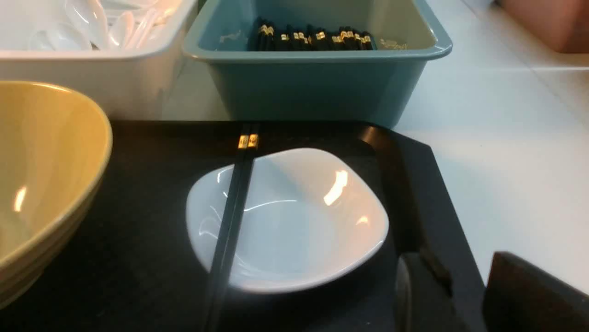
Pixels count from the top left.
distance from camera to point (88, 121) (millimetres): 272
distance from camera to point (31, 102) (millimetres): 299
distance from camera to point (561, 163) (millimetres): 390
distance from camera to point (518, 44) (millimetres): 606
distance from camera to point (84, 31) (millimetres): 490
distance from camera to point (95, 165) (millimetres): 248
